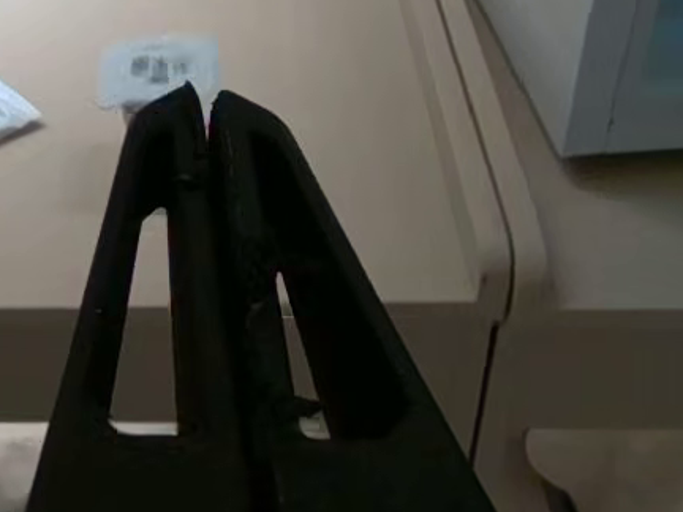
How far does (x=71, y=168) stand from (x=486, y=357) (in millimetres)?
247

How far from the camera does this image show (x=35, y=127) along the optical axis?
1.974ft

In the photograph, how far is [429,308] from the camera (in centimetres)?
51.2

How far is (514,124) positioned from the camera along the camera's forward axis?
0.607 m

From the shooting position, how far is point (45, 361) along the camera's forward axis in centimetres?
52.2

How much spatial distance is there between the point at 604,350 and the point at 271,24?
30.4cm

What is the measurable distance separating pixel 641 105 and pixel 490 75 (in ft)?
0.282

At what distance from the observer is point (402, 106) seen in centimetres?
62.2

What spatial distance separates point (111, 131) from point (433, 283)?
0.710 feet

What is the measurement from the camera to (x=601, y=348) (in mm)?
539

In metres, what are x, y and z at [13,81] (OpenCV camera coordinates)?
(-0.214, -0.114, 0.637)

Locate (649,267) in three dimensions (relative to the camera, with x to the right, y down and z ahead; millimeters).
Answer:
(142, 4, 535)

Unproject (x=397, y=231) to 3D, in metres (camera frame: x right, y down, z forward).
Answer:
(0.025, -0.014, 0.542)

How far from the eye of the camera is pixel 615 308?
516mm

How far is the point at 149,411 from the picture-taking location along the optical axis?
561 millimetres

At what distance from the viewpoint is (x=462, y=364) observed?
1.804ft
